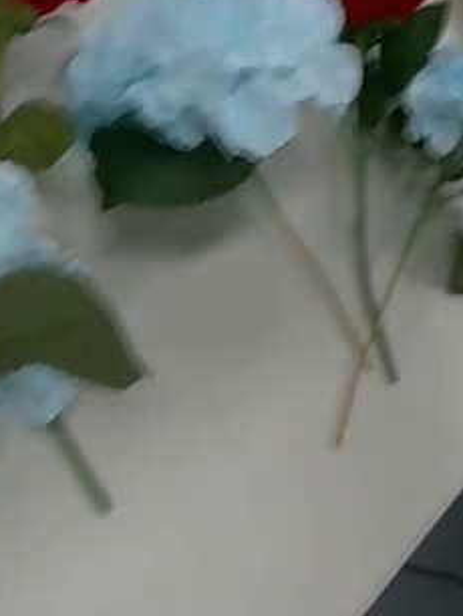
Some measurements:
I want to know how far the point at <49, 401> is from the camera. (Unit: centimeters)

37.7

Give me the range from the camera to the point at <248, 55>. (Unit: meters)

0.398

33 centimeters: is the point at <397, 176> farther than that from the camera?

Yep

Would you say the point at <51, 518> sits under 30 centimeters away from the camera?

Nope

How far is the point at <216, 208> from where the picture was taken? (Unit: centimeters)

48.5

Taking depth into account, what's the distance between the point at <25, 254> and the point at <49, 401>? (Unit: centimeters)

9.9

